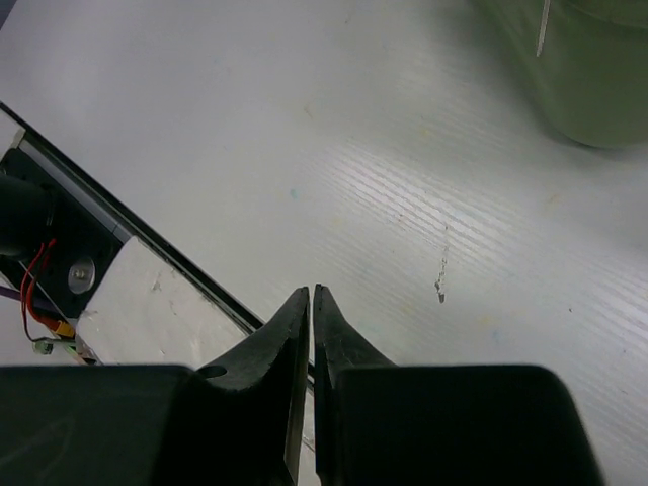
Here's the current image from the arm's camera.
Between the point at (292, 378) and the point at (18, 181), the one that comes first in depth is the point at (292, 378).
The point at (615, 60) sits 5 in from the camera.
The z-distance from the camera to the point at (517, 216) is 8 in.
